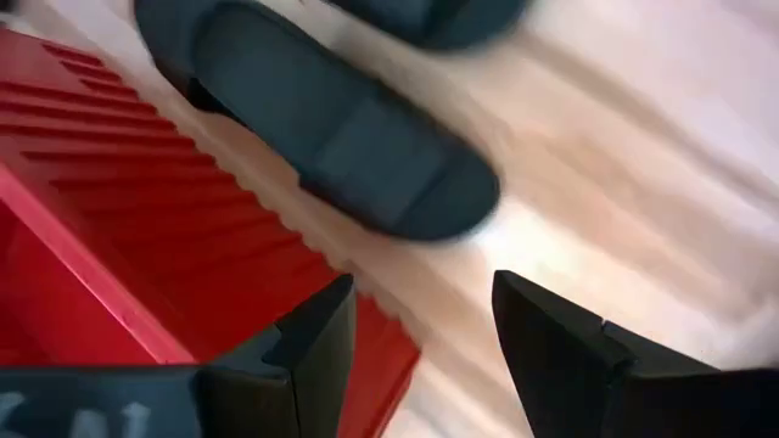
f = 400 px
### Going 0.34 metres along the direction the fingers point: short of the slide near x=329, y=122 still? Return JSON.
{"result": false}

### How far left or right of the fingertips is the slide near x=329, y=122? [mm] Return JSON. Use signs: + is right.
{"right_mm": -55}

